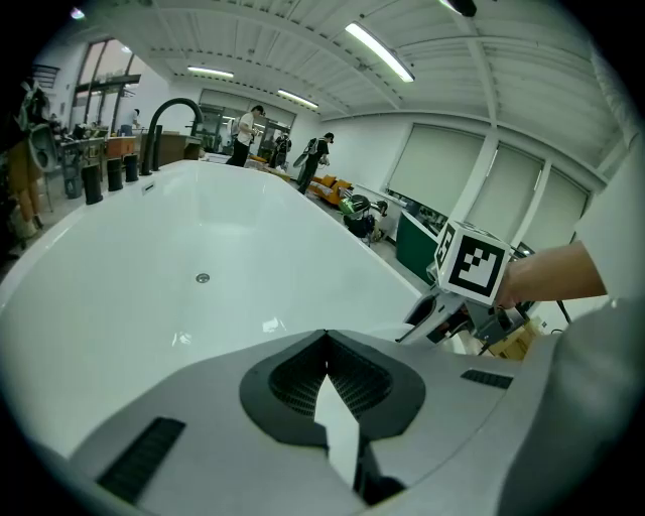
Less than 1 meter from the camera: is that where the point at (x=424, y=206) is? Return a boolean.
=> False
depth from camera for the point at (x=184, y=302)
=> About 0.48 meters
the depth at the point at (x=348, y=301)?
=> About 0.40 meters
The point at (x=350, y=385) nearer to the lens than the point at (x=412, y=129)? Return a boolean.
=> True
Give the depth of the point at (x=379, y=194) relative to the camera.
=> About 2.49 meters
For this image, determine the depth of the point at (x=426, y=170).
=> About 2.36 meters
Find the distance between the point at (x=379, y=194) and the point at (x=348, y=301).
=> About 2.60 meters
